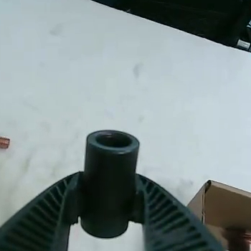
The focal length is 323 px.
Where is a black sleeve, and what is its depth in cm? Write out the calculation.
Pixel: (111, 182)
Edge pixels: (104, 238), (113, 130)
Size in pixels = √((113 − 104)² + (238 − 130)²) = 108 px
True size ≈ 4.3 cm
Depth = focal length × true size / size in pixels = 323 × 4.3 / 108 = 12.9 cm
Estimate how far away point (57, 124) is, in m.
0.307
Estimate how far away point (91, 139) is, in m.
0.125
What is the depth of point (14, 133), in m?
0.289
